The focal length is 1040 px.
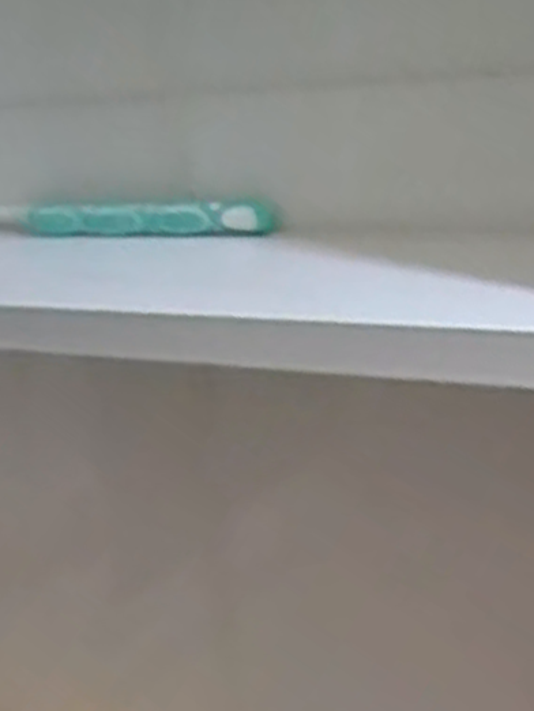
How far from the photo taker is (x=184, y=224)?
1.385ft

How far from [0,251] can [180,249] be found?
8.4cm

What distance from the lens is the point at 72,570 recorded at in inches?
27.12

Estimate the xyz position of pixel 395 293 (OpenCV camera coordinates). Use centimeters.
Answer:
(5.1, -2.4, 42.2)

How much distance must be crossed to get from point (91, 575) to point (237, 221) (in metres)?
0.361

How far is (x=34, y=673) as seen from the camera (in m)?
0.684

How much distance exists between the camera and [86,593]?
693mm

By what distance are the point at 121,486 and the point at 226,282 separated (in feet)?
0.973

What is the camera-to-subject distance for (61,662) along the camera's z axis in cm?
68.7

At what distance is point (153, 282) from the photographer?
444 millimetres

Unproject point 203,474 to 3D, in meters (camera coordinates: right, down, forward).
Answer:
(-0.043, 0.081, 0.705)

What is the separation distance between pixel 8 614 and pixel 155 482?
13.2 centimetres

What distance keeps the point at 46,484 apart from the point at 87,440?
0.039 meters

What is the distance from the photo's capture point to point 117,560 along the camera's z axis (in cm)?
70.0

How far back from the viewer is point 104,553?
698 millimetres

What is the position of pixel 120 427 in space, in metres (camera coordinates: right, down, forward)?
(-0.097, 0.047, 0.687)

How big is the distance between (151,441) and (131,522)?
0.189 feet

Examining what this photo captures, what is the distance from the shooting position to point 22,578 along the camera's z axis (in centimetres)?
67.8
